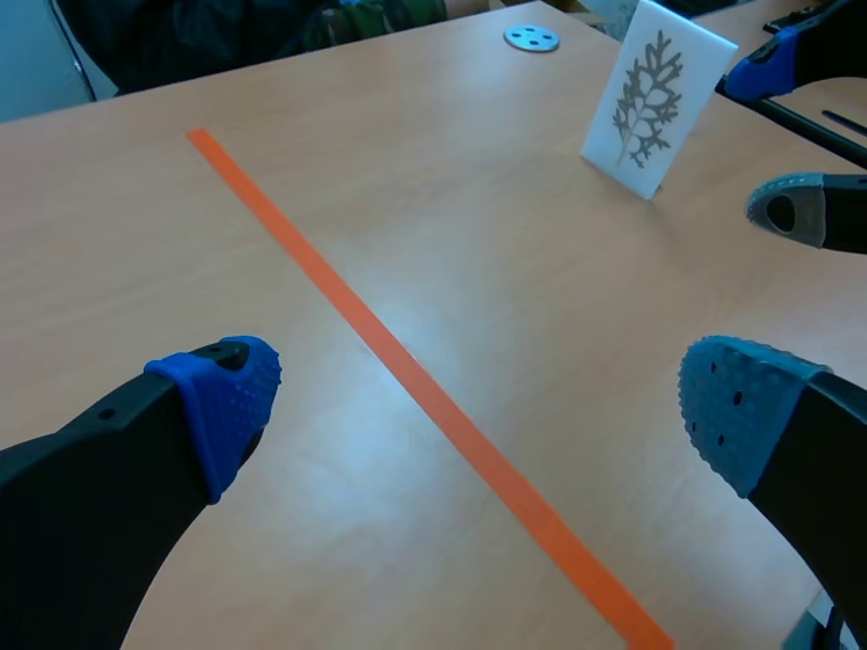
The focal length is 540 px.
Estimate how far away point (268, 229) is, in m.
0.419
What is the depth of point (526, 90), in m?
0.585
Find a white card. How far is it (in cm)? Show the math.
Pixel: (657, 98)
Edges: (608, 77), (695, 123)
Apparent size = sqrt((695 - 608)^2 + (123 - 77)^2) = 98 px
Physical size ≈ 8.5 cm
Distance from the camera = focal length * physical size / apparent size = 540 * 8.5 / 98 = 46.8 cm
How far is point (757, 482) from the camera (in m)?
0.092
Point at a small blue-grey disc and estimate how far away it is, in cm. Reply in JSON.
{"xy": [531, 37], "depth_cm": 66.0}
